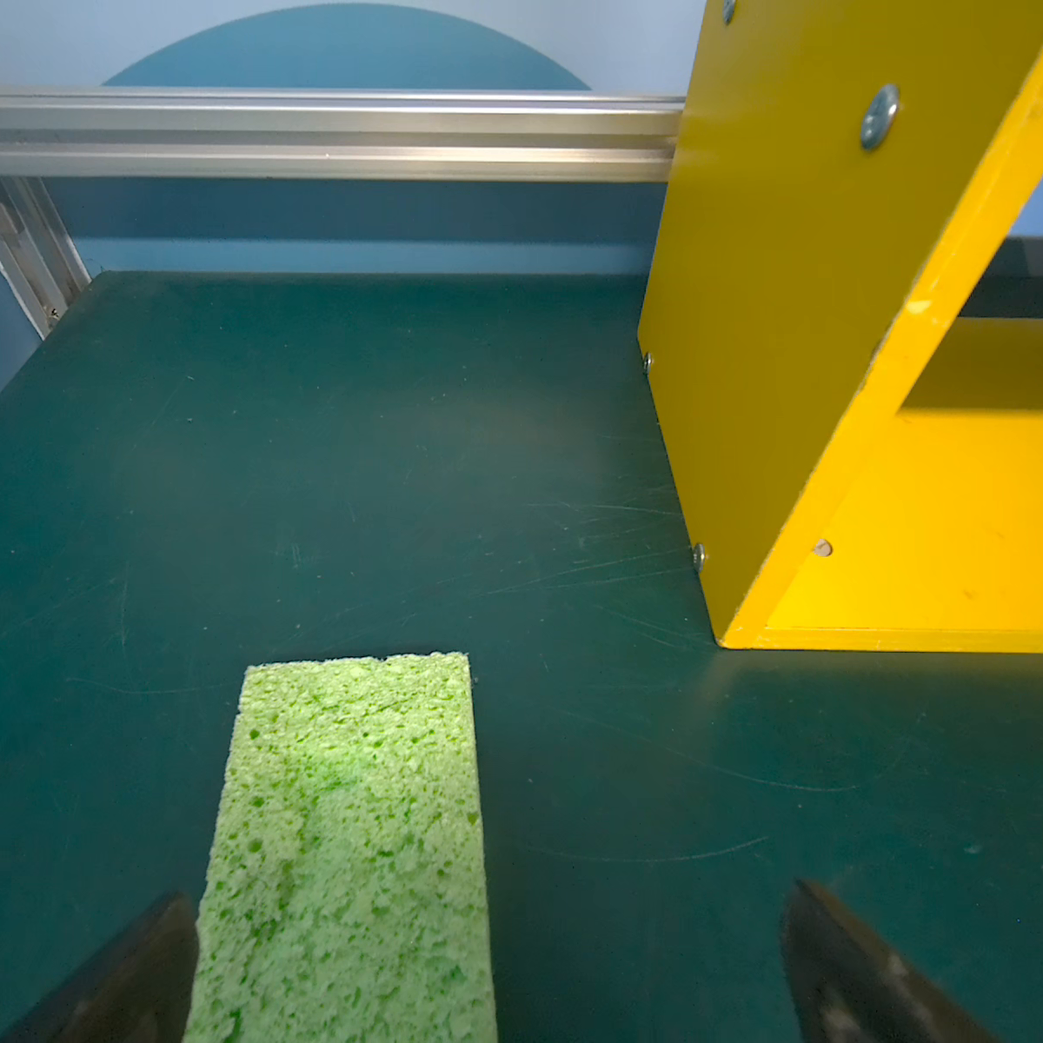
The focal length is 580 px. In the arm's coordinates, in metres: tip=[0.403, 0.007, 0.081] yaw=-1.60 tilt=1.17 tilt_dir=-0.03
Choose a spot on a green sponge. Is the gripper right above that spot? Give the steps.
Green sponge: at (344, 900)
Going straight down, the gripper lands at: (481, 974)
Gap right in the picture: about -0.034 m
Gap up in the picture: about 0.015 m
Picture right, in the arm's axes = (cos(yaw), sin(yaw)) = (cos(-1.60), sin(-1.60)) = (-0.029, -1.000)
Picture up, in the arm's axes = (-sin(yaw), cos(yaw)) = (1.000, -0.029)
Move = gap right * picture right + gap up * picture up = -0.034 * (-0.029, -1.000) + 0.015 * (1.000, -0.029) = (0.016, 0.034) m
Goal = tip + move = (0.403, 0.007) + (0.016, 0.034) = (0.419, 0.041) m
Length of the move = sqrt(0.016^2 + 0.034^2) = 0.038 m
Lined up (within 0.02 m)? 0.038 >= 0.02, so no
